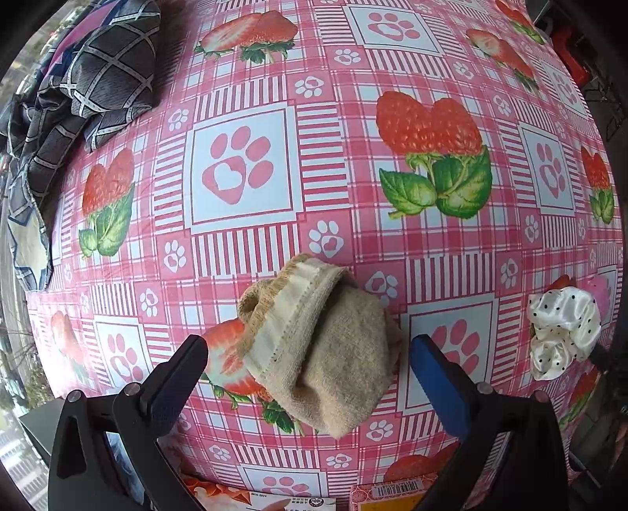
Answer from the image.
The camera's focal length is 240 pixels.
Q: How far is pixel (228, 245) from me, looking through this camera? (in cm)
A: 13.1cm
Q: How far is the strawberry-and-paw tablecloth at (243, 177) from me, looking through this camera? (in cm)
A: 12.7cm
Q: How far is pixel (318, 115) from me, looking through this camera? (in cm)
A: 12.1cm
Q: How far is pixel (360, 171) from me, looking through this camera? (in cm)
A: 12.2cm
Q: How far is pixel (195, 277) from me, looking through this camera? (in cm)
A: 13.4cm
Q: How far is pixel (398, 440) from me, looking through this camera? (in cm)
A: 13.0cm
